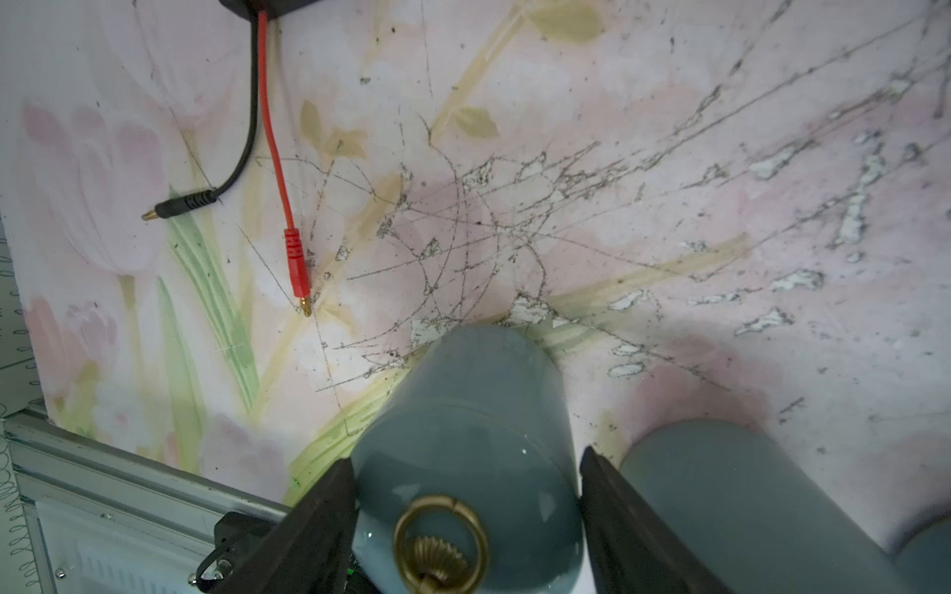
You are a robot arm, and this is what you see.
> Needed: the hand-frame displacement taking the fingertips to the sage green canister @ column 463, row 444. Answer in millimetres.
left by 2 mm; up by 14 mm; back by 1 mm
